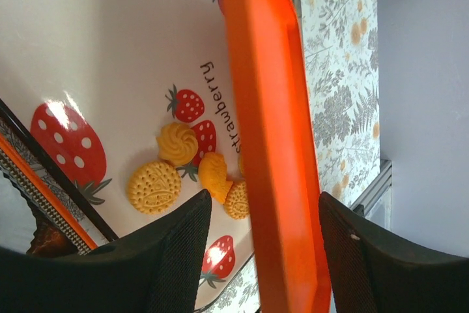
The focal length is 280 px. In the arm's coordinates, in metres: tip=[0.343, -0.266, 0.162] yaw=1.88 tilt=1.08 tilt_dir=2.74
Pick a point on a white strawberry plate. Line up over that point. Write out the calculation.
White strawberry plate: at (110, 78)
Where the gripper would land: (138, 166)
Gap right in the image ≈ -0.017 m
Gap up in the image ≈ 0.071 m
Image right, in the arm's axes = (cos(yaw), sin(yaw)) = (cos(1.88), sin(1.88)) = (-0.304, 0.953)
Image up, in the arm's axes = (-sin(yaw), cos(yaw)) = (-0.953, -0.304)
Move = gap right × image right + gap up × image up = -0.017 × (-0.304, 0.953) + 0.071 × (-0.953, -0.304) = (-0.062, -0.038) m
New position = tip + move = (0.343, -0.266) + (-0.062, -0.038) = (0.281, -0.304) m
Distance to move = √((-0.062)² + (-0.038)²) = 0.073 m
Lined up before moving (within 0.02 m)? 0.073 ≥ 0.02, so no
